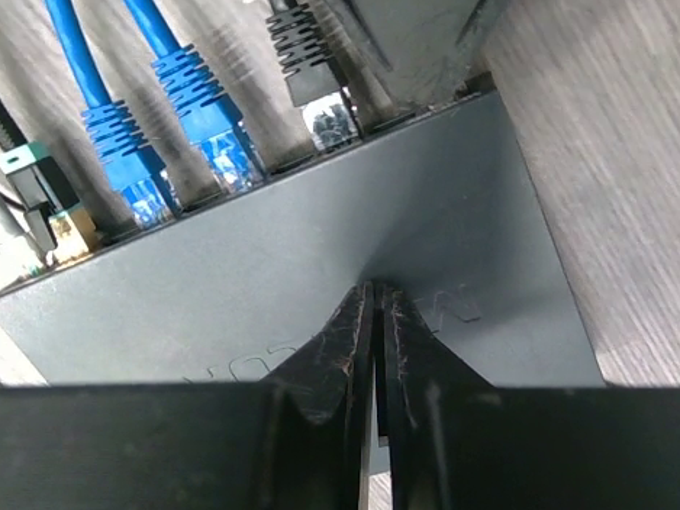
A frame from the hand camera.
Query: Estimate depth: the spot at pixel <421, 245>.
a) 3.5in b) 1.3in c) 2.1in d) 5.6in
Result: d) 5.6in
Query: Now find how far the spot at pixel <171, 174> is from the spot at pixel <640, 63>.
a) 5.2in b) 7.5in c) 2.6in d) 3.7in
Result: a) 5.2in
Query: does the spot at pixel <171, 174> sit further than 3in away from the lens
a) No b) Yes
Result: b) Yes
Query: Is the spot at pixel <579, 84> less than 7in from the camera?
a) No b) Yes
Result: b) Yes
